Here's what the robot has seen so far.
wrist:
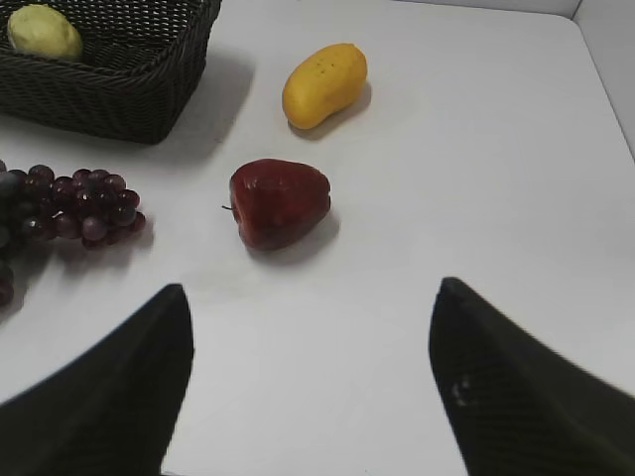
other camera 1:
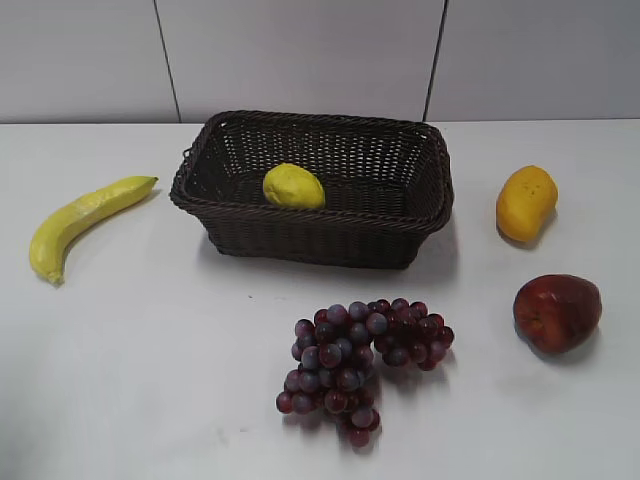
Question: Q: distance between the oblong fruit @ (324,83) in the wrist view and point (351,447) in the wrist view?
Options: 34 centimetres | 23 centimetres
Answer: 34 centimetres

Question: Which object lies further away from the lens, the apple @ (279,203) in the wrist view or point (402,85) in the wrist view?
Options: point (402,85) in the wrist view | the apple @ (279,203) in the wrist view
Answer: point (402,85) in the wrist view

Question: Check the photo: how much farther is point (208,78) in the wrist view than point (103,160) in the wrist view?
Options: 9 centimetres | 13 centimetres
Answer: 9 centimetres

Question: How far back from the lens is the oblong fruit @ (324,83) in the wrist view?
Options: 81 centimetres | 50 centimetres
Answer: 50 centimetres

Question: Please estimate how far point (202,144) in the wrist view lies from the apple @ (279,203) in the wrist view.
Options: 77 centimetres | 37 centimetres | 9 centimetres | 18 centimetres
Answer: 18 centimetres

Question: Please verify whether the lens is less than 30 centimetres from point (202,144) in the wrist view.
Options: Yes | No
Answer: No

